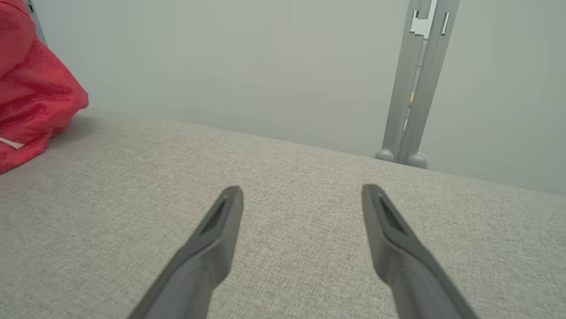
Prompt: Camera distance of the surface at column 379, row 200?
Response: Estimated at 9.5 cm.

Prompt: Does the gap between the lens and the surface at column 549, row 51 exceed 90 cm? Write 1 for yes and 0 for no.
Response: 0

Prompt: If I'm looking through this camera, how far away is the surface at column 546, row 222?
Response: Depth: 24.9 cm.

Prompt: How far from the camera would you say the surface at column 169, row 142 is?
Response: It's roughly 36.8 cm from the lens.

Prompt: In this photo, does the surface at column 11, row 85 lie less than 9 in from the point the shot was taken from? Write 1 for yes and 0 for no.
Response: 0

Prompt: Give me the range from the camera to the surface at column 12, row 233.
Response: Maybe 22.5 cm.

